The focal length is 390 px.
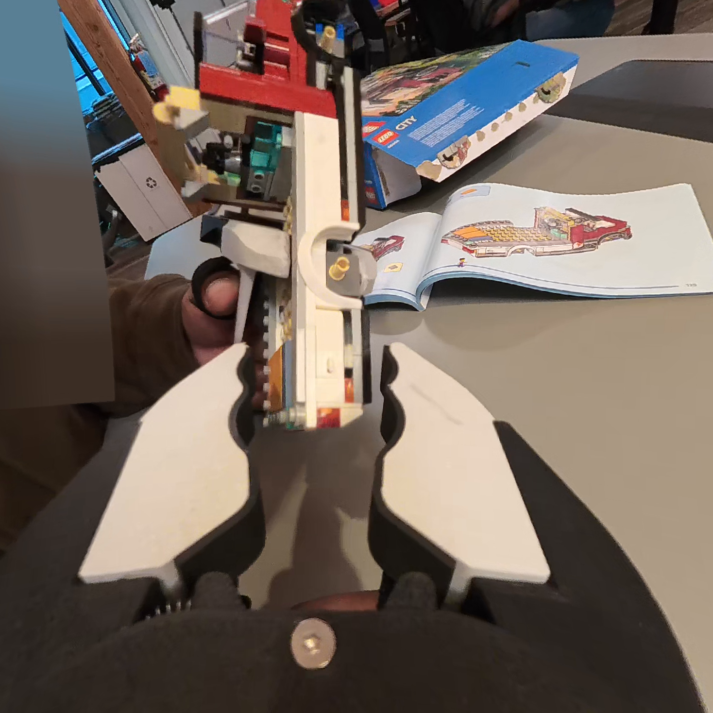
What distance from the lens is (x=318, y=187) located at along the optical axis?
0.457ft

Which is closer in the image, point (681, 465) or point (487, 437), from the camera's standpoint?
point (487, 437)

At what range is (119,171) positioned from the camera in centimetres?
315.5

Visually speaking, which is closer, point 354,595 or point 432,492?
point 432,492

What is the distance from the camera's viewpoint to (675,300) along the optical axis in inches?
9.79

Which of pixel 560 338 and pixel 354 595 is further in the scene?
pixel 560 338

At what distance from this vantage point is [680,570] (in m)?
0.157

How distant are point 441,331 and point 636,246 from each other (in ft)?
0.455

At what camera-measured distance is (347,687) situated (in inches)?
1.75

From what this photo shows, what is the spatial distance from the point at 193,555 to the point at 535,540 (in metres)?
0.057

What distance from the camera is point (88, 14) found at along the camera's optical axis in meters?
2.081

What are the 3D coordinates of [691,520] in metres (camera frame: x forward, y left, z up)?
(0.168, -0.134, -0.067)

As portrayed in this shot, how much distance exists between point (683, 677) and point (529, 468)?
3.6cm

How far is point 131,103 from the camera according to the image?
2301 mm

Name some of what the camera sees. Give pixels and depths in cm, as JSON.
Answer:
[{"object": "toy truck", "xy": [316, 169], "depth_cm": 14.0}, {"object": "box", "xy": [461, 98], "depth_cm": 42.3}, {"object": "booklet", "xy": [562, 240], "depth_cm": 30.3}]

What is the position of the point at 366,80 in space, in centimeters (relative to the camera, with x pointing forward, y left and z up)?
(61.6, -1.2, 41.4)

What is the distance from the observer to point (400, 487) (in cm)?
7.6

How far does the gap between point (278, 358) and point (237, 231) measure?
59 mm
